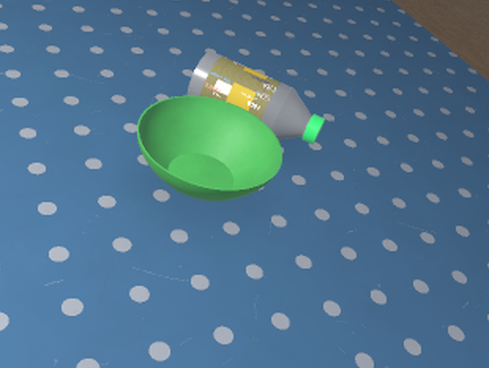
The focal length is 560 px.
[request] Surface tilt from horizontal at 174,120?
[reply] 54 degrees
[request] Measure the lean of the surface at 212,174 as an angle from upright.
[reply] 90 degrees
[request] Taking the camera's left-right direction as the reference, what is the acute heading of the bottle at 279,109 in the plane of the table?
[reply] 23 degrees
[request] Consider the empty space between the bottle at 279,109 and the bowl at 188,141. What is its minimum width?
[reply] 20 mm
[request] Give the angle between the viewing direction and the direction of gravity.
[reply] 50 degrees
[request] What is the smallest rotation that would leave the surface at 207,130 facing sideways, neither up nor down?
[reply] 42 degrees
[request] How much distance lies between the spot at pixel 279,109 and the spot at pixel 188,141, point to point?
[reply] 99 mm
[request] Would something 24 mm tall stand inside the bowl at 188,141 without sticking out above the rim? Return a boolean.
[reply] true
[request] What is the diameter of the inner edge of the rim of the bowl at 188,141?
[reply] 131 mm
